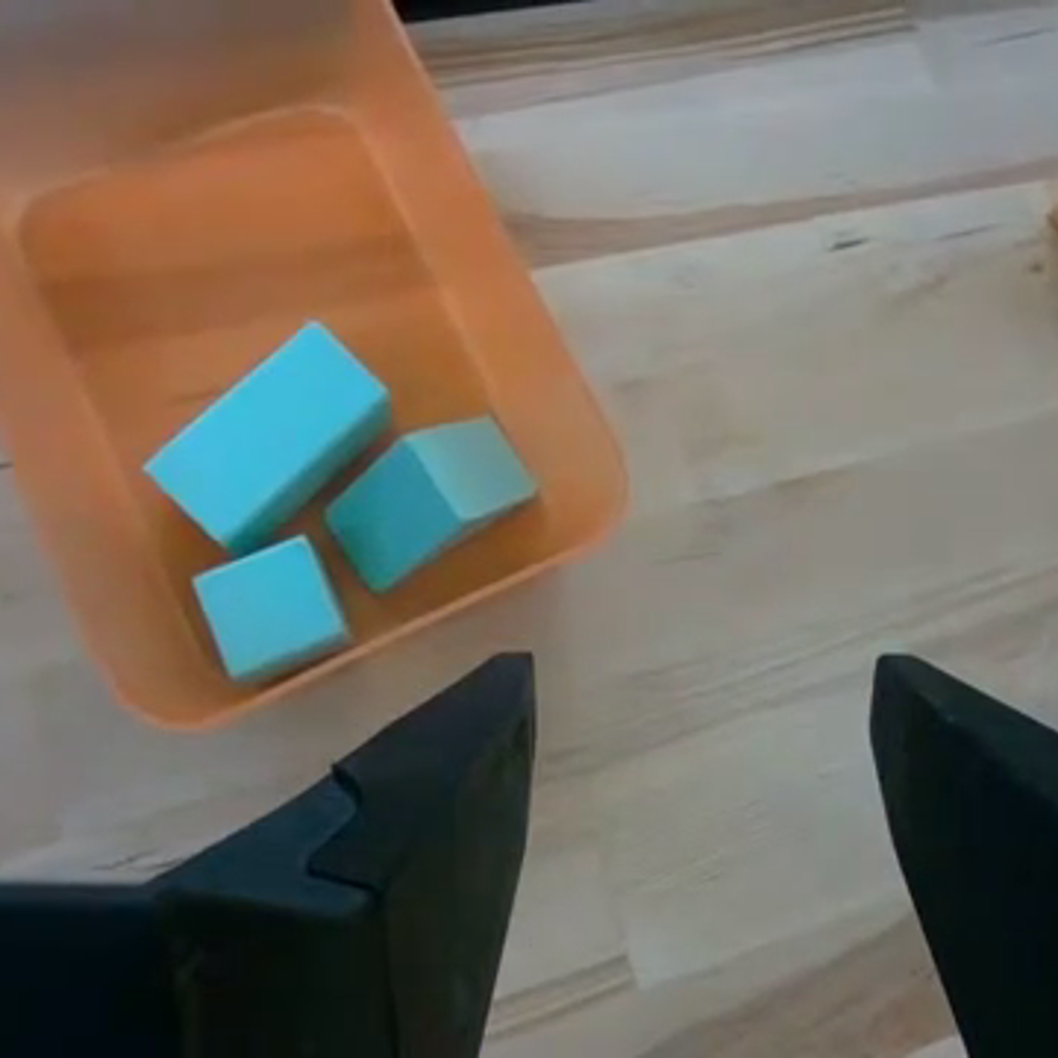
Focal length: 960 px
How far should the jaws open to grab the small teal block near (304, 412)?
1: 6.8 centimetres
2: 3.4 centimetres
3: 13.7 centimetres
2: 3.4 centimetres
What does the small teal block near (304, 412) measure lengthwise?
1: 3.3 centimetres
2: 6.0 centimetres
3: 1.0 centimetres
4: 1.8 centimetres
2: 6.0 centimetres
